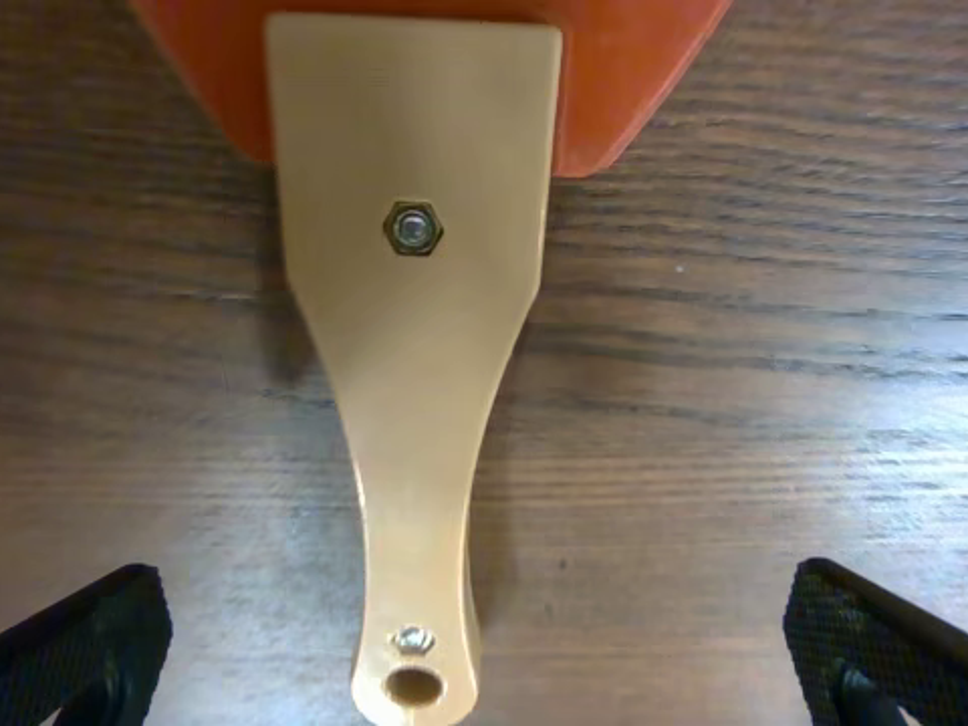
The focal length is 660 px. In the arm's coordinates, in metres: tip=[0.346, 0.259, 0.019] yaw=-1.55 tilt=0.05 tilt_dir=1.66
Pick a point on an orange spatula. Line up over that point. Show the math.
Orange spatula: pixel (420, 103)
Spot straight below the gripper: (480, 531)
Error right in the image ~ -0.007 m
Error up in the image ~ 0.066 m
Image right, in the arm's axes = (cos(yaw), sin(yaw)) = (cos(-1.55), sin(-1.55)) = (0.021, -1.000)
Image up, in the arm's axes = (-sin(yaw), cos(yaw)) = (1.000, 0.021)
Move = error right * image right + error up * image up = -0.007 * (0.021, -1.000) + 0.066 * (1.000, 0.021) = (0.066, 0.008) m
Target = tip + move = (0.346, 0.259) + (0.066, 0.008) = (0.412, 0.267) m
Length of the move = sqrt(0.066**2 + 0.008**2) = 0.066 m
Lined up before the move (within 0.02 m)? 0.066 >= 0.02, so no
